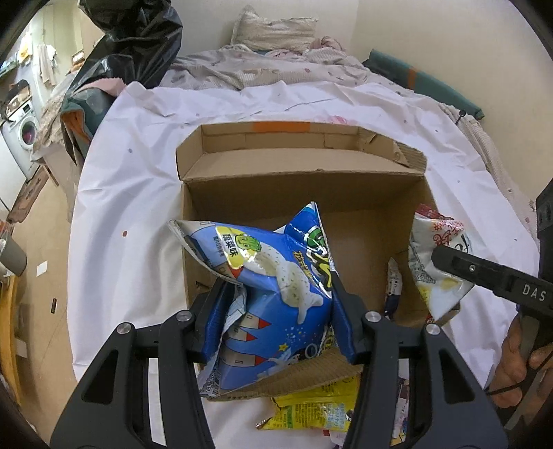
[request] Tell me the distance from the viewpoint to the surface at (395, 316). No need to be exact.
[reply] 24cm
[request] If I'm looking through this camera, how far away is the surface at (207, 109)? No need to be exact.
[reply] 54cm
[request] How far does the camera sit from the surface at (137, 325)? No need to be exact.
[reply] 21cm
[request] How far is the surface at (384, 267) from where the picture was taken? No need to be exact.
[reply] 28cm
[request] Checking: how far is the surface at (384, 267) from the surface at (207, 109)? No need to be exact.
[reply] 59cm
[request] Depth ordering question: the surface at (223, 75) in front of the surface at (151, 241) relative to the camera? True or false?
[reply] false
